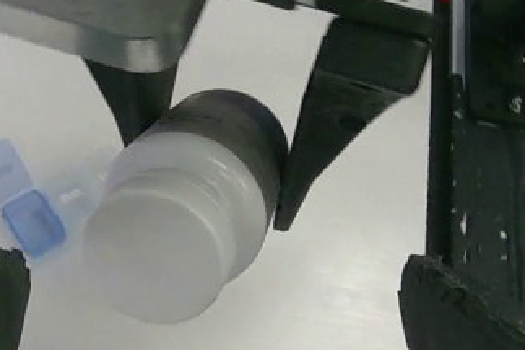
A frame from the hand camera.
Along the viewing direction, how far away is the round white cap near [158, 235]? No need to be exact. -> 6 in.
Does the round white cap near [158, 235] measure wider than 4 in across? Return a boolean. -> False
